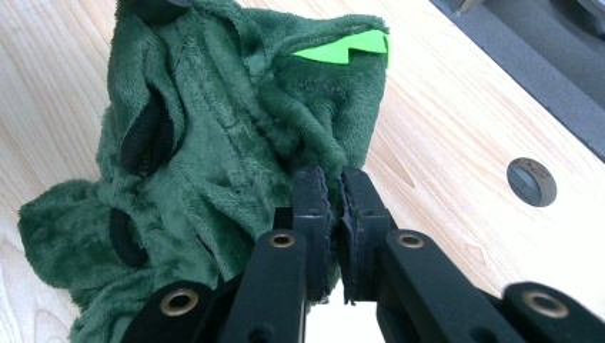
Euclidean pixel (568, 192)–the garment seen at (206, 165):
13.1 inches.
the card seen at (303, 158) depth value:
Card not found.
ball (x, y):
Not in view.
